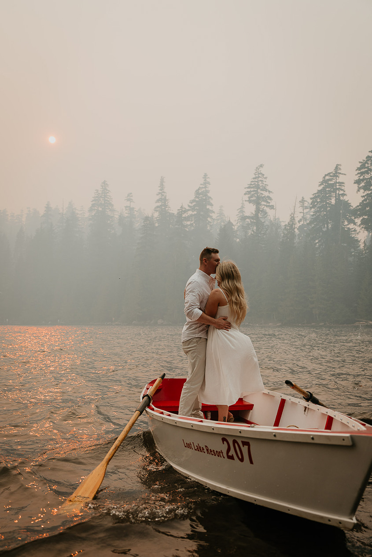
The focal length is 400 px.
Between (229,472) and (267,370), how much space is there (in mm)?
11283

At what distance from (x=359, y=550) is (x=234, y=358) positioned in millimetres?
2094

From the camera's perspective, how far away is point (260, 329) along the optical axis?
4384cm

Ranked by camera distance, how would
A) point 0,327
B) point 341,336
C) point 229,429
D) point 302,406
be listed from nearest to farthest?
point 229,429 → point 302,406 → point 341,336 → point 0,327

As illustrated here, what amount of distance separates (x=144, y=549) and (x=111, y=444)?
3.12 m

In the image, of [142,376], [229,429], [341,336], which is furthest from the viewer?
[341,336]

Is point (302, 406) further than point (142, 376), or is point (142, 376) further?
point (142, 376)

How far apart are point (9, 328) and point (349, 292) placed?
151 feet

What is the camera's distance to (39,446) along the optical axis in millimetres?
6551

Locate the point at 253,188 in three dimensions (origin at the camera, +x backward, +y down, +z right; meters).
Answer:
(-69.38, -15.64, 11.73)

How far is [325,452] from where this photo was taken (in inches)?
127

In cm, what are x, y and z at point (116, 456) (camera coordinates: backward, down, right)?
(-611, 274, -107)

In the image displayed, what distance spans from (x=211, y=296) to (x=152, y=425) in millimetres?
2313

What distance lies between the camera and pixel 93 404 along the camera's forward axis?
9562 mm

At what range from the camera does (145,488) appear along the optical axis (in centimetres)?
488

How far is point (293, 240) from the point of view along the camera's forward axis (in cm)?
6650

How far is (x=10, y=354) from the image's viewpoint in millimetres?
20625

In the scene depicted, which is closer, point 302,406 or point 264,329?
point 302,406

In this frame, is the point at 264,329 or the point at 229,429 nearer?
the point at 229,429

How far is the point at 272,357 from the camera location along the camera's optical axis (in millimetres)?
19125

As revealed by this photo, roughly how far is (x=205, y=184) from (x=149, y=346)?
55.3 meters

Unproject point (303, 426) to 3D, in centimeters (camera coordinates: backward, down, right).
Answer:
(-482, 179, 143)

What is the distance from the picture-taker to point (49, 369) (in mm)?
15641
